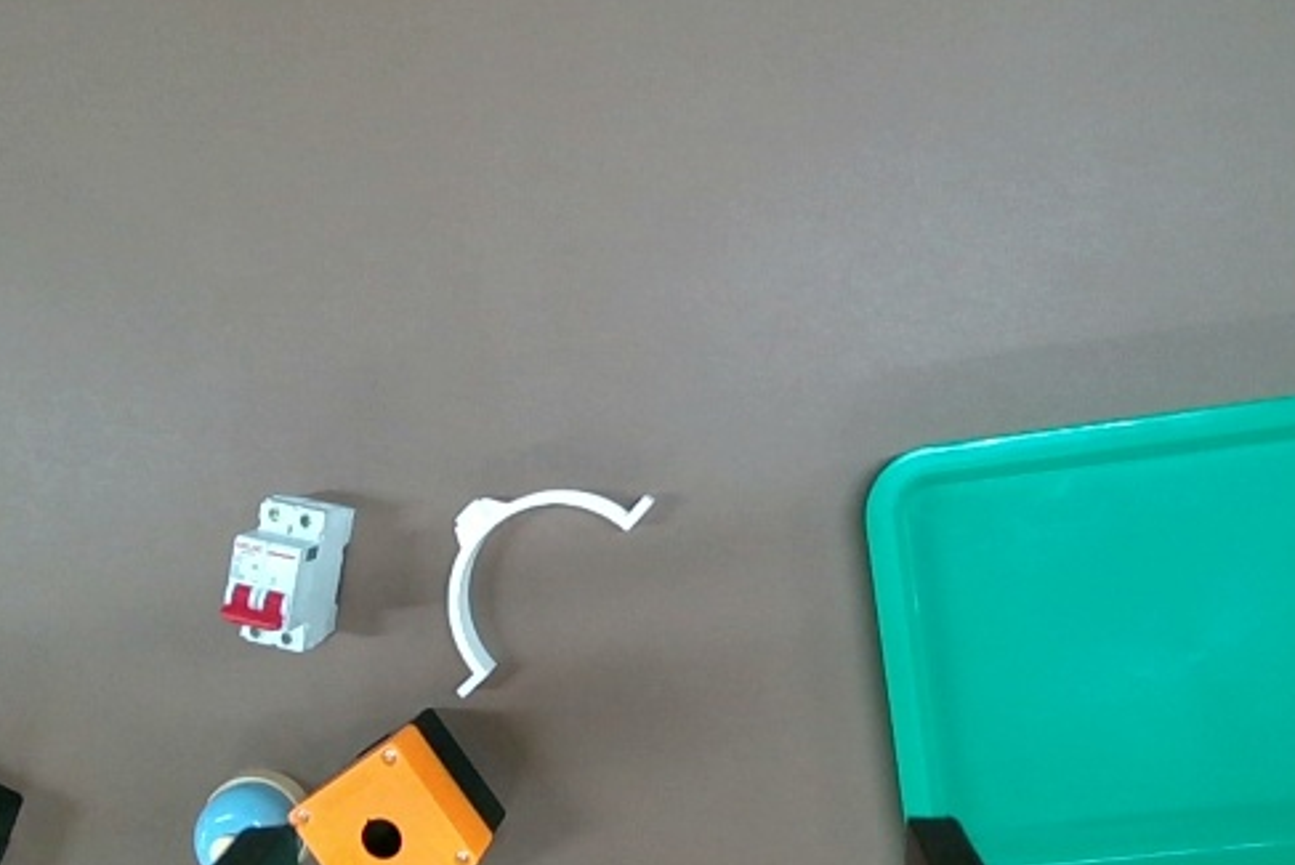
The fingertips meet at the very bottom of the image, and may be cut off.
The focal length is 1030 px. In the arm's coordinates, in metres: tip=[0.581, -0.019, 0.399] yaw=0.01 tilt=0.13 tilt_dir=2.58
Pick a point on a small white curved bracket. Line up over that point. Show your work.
Small white curved bracket: pixel (485, 515)
Spot straight below the gripper: (726, 538)
Gap right in the image: about -0.132 m
Gap up in the image: about 0.015 m
Image right, in the arm's axes = (cos(yaw), sin(yaw)) = (cos(0.01), sin(0.01)) = (1.000, 0.010)
Image up, in the arm's axes = (-sin(yaw), cos(yaw)) = (-0.010, 1.000)
Move = gap right * image right + gap up * image up = -0.132 * (1.000, 0.010) + 0.015 * (-0.010, 1.000) = (-0.132, 0.014) m
Target = tip + move = (0.581, -0.019) + (-0.132, 0.014) = (0.449, -0.005) m
Distance to move = sqrt((-0.132)^2 + 0.014^2) = 0.133 m
Lined up to begin with (within 0.02 m)? 0.133 >= 0.02, so no
